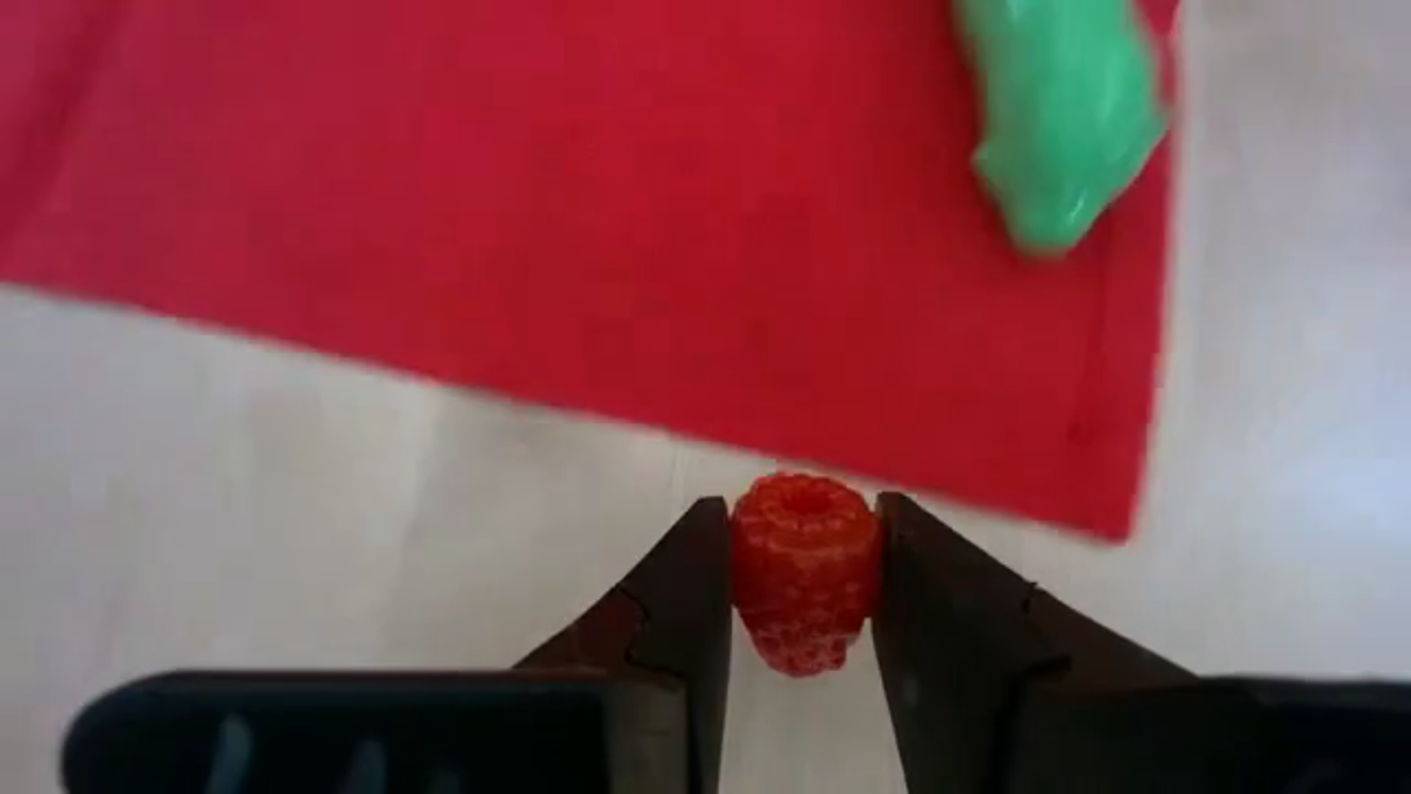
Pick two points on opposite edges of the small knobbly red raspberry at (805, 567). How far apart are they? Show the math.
True span ≈ 2.7 cm
Opposite edges: (805, 475), (805, 676)
Span in the image = 676 - 475 = 201 px
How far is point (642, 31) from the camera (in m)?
0.136
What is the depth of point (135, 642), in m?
0.110
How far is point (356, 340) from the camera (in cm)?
12.2
